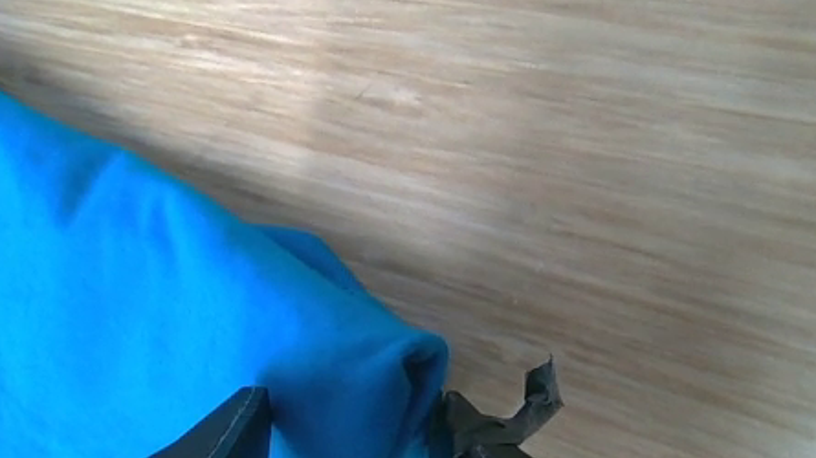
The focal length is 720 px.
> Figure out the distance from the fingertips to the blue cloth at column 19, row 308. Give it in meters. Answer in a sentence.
From the fingertips, the distance to the blue cloth at column 19, row 308 comes to 0.105 meters.
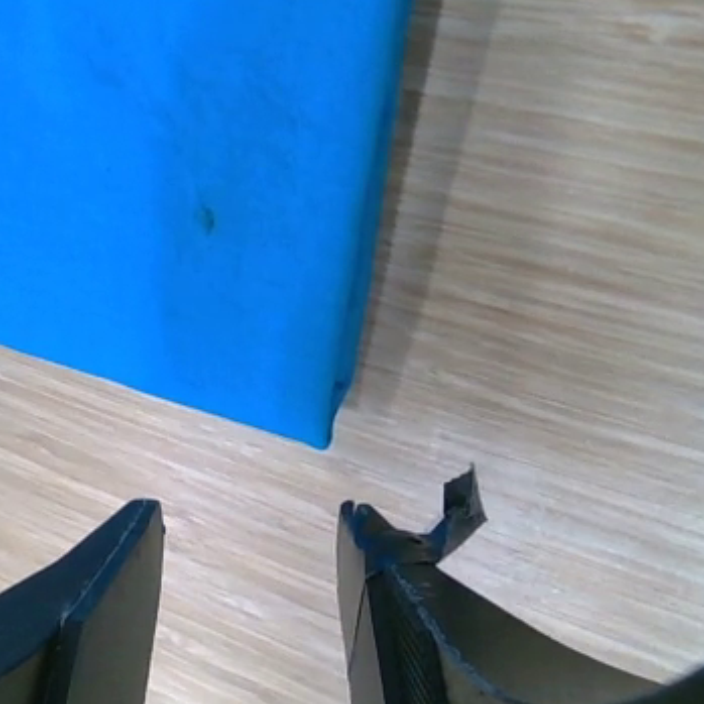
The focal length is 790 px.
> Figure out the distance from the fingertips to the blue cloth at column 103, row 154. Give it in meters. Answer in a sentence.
From the fingertips, the distance to the blue cloth at column 103, row 154 comes to 0.101 meters.
